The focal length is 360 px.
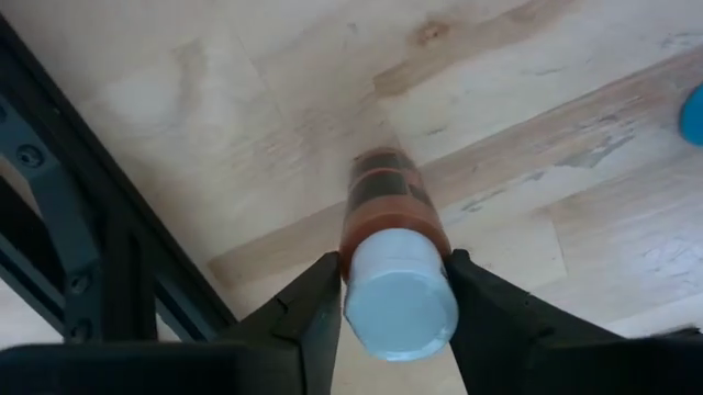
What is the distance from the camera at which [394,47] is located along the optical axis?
0.467ft

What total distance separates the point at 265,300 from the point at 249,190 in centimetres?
6.4

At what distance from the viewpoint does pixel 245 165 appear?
0.531 feet

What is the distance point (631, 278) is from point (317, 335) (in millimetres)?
197

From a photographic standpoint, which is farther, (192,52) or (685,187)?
(685,187)

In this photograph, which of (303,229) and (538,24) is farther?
(303,229)

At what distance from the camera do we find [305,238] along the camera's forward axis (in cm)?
17.8

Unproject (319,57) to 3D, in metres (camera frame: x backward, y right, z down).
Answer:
(-0.144, -0.014, -0.058)

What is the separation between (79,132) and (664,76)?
242 mm

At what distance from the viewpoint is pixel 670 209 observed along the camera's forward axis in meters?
0.172

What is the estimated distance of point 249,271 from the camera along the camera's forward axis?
185mm

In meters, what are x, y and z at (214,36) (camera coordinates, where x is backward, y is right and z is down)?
(-0.140, -0.056, -0.065)

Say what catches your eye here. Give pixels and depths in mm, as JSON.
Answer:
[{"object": "white cap", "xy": [401, 305], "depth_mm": 81}, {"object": "brown paint bottle", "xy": [387, 198], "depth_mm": 109}, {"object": "black frame rail", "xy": [65, 251], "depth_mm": 129}]

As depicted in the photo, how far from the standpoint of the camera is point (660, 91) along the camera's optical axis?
0.149m

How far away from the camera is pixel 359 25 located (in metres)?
0.139

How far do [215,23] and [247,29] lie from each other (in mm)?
12

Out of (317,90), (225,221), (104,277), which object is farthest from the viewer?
(225,221)

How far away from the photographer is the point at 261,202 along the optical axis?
0.557 ft
